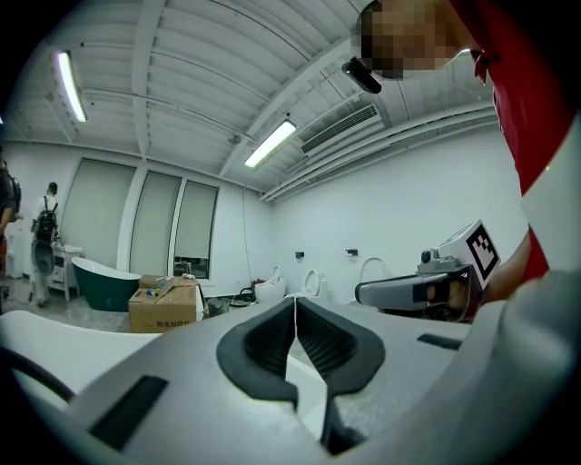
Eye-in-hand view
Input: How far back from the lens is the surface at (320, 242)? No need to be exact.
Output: Close to 2.7 meters.
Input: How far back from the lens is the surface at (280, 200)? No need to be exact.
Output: Close to 3.8 meters.
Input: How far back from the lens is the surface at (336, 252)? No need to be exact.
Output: Close to 2.4 meters.
